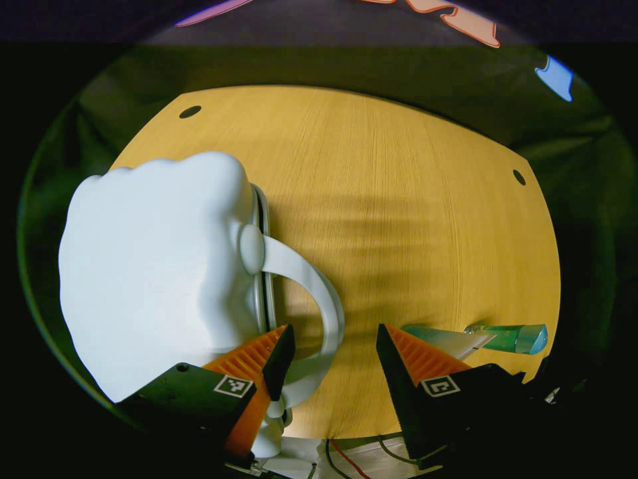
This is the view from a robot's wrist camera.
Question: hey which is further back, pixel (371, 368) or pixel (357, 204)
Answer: pixel (357, 204)

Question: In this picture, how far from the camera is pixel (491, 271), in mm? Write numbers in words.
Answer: two hundred seventy-five millimetres

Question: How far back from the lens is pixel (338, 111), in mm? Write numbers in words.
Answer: three hundred seventy-nine millimetres

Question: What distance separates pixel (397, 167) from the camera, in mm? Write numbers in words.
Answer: three hundred twenty-eight millimetres

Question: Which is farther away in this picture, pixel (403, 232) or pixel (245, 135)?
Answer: pixel (245, 135)

